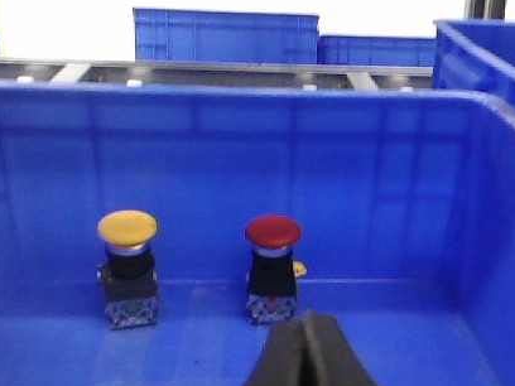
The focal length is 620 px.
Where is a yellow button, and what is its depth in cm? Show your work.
Pixel: (126, 227)
Opposite edges: (97, 228), (157, 228)
Size in the image = 157 − 97 = 60 px
True size ≈ 3.7 cm
Depth = focal length × true size ÷ size in the image = 620 × 3.7 ÷ 60 = 38.2 cm
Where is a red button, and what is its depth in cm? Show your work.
Pixel: (273, 231)
Opposite edges: (245, 232), (299, 232)
Size in the image = 299 − 245 = 54 px
True size ≈ 3.6 cm
Depth = focal length × true size ÷ size in the image = 620 × 3.6 ÷ 54 = 41.3 cm
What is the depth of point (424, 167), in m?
0.45
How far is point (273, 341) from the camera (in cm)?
10.3
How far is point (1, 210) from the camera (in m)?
0.44
